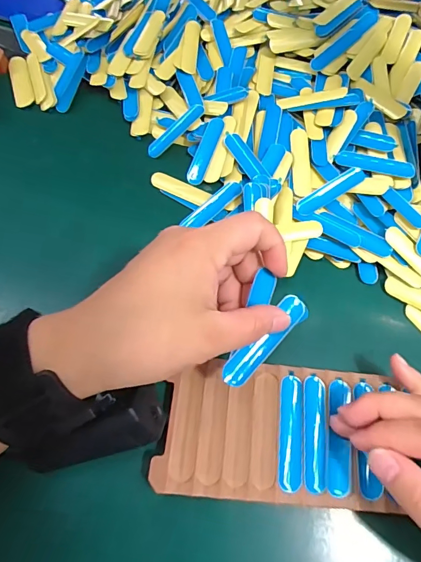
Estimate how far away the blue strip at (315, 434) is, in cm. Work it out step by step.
Edges: (315, 374), (315, 495)
True size ≈ 7.2 cm
Apparent size = 495 − 374 = 121 px
Focal length ≈ 400 px
Distance from the camera = focal length × true size ÷ apparent size = 400 × 7.2 ÷ 121 = 23.8 cm
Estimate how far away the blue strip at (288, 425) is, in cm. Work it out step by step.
Edges: (290, 373), (289, 493)
True size ≈ 7.2 cm
Apparent size = √((290 − 289)² + (493 − 373)²) = 120 px
Distance from the camera = focal length × true size ÷ apparent size = 400 × 7.2 ÷ 120 = 24.0 cm
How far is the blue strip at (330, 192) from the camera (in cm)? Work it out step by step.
Edges: (297, 213), (362, 171)
True size ≈ 6.3 cm
Apparent size = √((362 − 297)² + (213 − 171)²) = 77 px
Distance from the camera = focal length × true size ÷ apparent size = 400 × 6.3 ÷ 77 = 32.7 cm
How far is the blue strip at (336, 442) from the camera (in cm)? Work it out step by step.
Edges: (341, 379), (338, 498)
True size ≈ 7.1 cm
Apparent size = √((341 − 338)² + (498 − 379)²) = 119 px
Distance from the camera = focal length × true size ÷ apparent size = 400 × 7.1 ÷ 119 = 23.9 cm
